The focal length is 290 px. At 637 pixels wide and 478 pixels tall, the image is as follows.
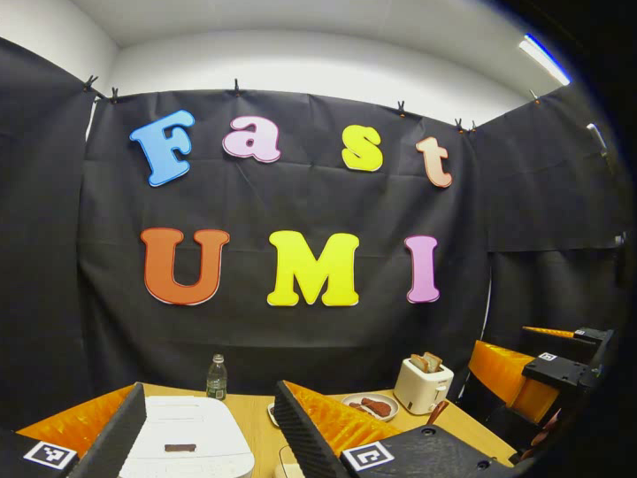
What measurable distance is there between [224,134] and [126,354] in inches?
40.00

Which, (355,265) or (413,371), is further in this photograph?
(355,265)

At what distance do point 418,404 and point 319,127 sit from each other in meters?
1.147

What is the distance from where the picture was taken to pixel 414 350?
1.030m

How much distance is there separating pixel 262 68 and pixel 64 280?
132.9cm

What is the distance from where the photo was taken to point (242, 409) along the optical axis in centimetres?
66.2

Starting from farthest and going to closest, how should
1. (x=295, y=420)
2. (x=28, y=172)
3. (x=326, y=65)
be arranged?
(x=326, y=65) > (x=28, y=172) > (x=295, y=420)

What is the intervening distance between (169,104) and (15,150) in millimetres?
653

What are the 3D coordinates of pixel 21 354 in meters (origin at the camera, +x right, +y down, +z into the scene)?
(-0.813, 0.378, 0.395)

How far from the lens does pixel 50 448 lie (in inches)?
1.22

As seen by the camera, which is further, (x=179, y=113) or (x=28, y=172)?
(x=179, y=113)

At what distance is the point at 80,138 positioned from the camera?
719 mm

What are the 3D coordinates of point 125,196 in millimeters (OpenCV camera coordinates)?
(-685, -199, 841)

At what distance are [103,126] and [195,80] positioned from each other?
1.606 feet

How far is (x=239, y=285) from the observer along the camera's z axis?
919 mm

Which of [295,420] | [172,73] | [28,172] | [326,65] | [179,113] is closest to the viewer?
[295,420]

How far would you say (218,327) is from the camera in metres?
0.863

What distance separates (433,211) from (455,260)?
9.32 inches

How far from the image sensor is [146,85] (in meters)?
0.968

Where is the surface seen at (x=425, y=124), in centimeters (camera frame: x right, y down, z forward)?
(54.7, -58.9, 115.6)

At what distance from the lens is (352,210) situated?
1064 mm

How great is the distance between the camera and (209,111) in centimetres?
97.6
